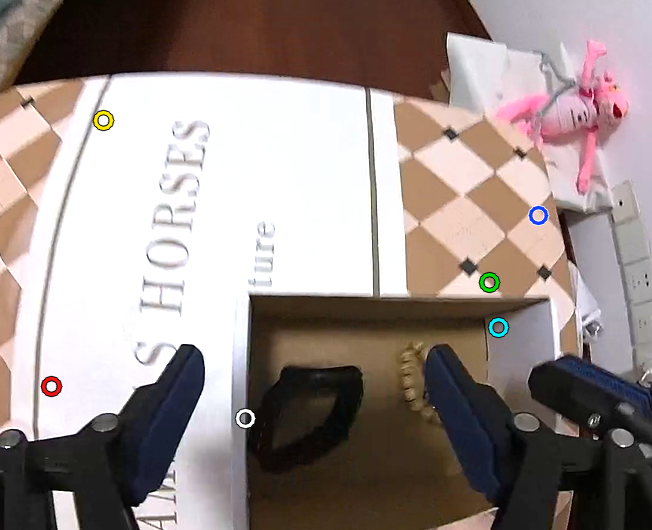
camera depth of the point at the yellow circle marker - 23.3 centimetres
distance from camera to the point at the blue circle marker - 29.4 centimetres
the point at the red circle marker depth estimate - 17.8 centimetres
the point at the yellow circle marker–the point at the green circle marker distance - 33.0 centimetres
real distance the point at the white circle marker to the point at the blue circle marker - 29.7 centimetres
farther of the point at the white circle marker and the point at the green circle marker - the point at the green circle marker
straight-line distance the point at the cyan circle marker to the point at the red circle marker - 30.6 centimetres
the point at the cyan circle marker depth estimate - 23.3 centimetres
